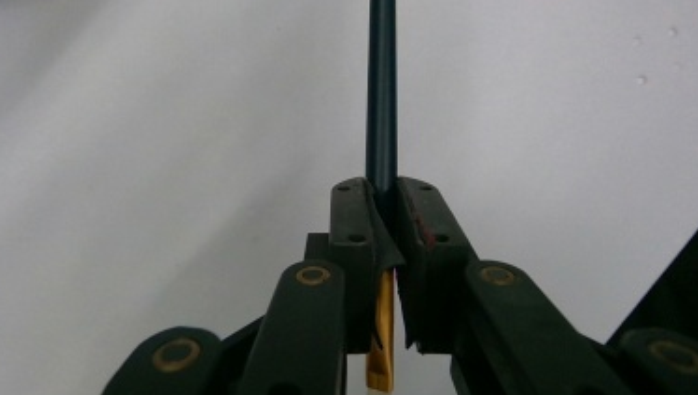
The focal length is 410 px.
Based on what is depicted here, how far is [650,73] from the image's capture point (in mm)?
163

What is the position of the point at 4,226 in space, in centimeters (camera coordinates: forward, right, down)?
(15.3, -13.3, 1.1)

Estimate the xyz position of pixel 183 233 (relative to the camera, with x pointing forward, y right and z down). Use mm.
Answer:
(156, -64, 14)

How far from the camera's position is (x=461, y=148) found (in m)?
0.16

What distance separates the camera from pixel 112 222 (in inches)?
6.08

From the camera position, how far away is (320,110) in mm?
158

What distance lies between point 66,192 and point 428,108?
14.4cm

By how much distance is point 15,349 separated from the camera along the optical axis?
15.3 centimetres

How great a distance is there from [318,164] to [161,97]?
66 millimetres

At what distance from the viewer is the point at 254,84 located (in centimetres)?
15.6

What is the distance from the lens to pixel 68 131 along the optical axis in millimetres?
154

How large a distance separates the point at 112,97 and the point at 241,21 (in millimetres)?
58

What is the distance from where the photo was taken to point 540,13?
0.527ft

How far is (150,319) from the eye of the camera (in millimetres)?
155

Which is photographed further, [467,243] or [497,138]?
[497,138]

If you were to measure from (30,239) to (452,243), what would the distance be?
162mm

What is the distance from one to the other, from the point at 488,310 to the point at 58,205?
0.533 ft

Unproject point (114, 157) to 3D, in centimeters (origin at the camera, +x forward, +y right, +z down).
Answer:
(15.4, -9.1, -1.6)

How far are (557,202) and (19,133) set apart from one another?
212 mm

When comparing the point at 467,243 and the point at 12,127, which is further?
the point at 12,127
